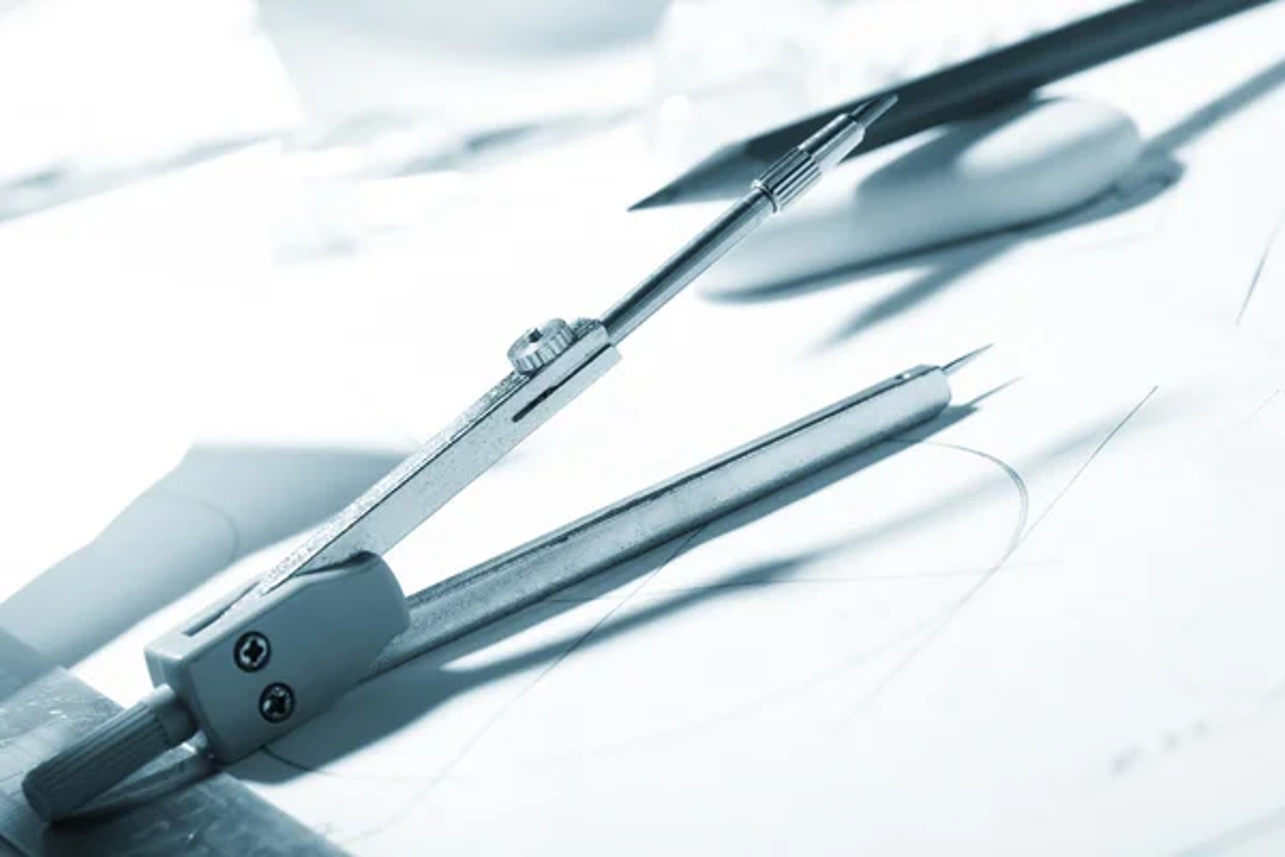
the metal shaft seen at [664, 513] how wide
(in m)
approx. 0.006 metres
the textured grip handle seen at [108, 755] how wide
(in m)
approx. 0.006 metres
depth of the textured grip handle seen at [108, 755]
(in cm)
approx. 22.5 centimetres
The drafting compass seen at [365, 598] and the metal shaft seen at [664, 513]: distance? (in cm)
approx. 4.0 centimetres
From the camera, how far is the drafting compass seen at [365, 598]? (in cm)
approx. 23.6 centimetres
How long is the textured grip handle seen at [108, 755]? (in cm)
approx. 1.8 centimetres
